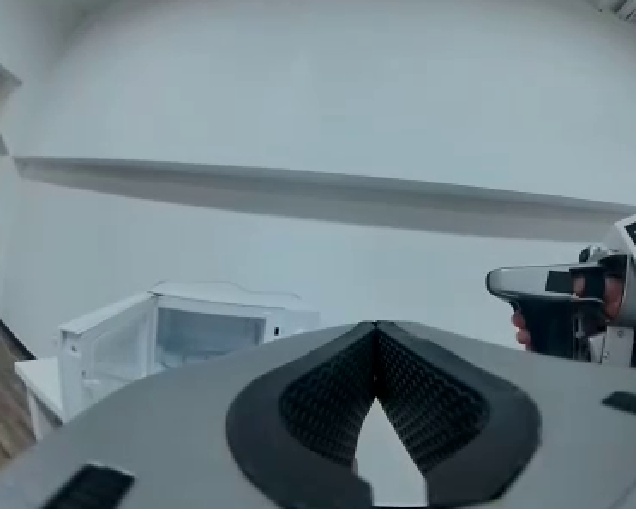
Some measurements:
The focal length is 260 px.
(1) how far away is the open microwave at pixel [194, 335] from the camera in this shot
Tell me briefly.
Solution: In camera coordinates, the open microwave at pixel [194, 335] has a depth of 906 mm.
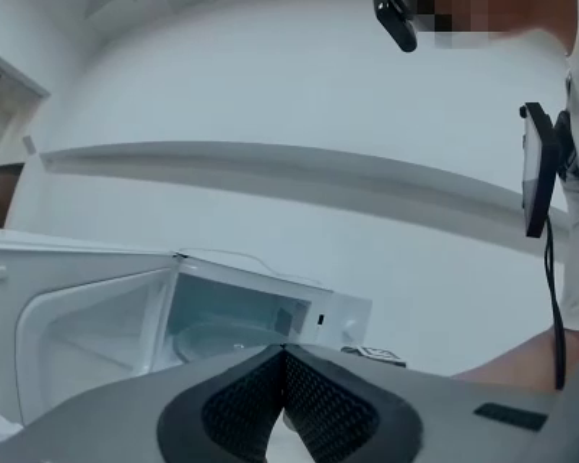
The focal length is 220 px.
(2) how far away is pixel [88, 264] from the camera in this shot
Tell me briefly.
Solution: In camera coordinates, pixel [88, 264] has a depth of 105 mm.
